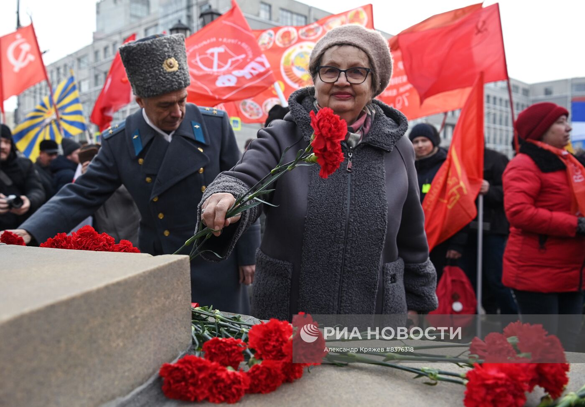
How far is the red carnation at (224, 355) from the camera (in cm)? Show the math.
Edges: (202, 347), (246, 347)
Actual size ≈ 9.6 cm
Apparent size = 246 − 202 = 44 px
Focal length ≈ 530 px
Depth = focal length × actual size / apparent size = 530 × 9.6 / 44 = 115.6 cm
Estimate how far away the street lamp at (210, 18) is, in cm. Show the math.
Edges: (200, 25), (220, 12)
Actual size ≈ 32.5 cm
Apparent size = √((220 − 200)² + (25 − 12)²) = 24 px
Depth = focal length × actual size / apparent size = 530 × 32.5 / 24 = 717.7 cm
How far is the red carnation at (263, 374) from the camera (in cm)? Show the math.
Edges: (247, 375), (284, 375)
Actual size ≈ 7.8 cm
Apparent size = 284 − 247 = 37 px
Depth = focal length × actual size / apparent size = 530 × 7.8 / 37 = 111.7 cm
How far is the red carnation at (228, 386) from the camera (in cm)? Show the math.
Edges: (208, 383), (249, 383)
Actual size ≈ 8.0 cm
Apparent size = 249 − 208 = 41 px
Depth = focal length × actual size / apparent size = 530 × 8.0 / 41 = 103.4 cm
